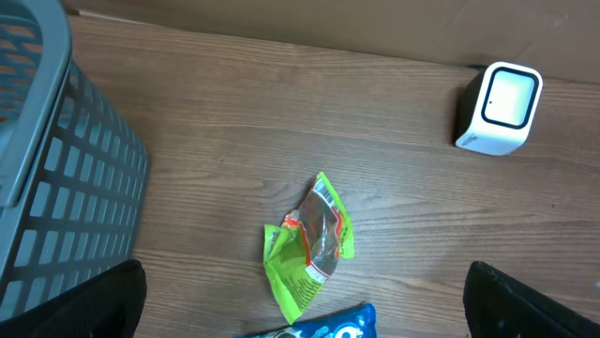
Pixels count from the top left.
The remaining forward travel before the fingers are even with the green packet seen at (307, 244) is 0.251 m.
Seen from the wrist camera, the green packet seen at (307, 244) is offset from the fingertips by 0.007 m right.
Along the gripper's pointing direction, the basket seen at (73, 155) lies ahead of the fingertips by 0.176 m.
To line up with the basket seen at (73, 155), the gripper must shift left.
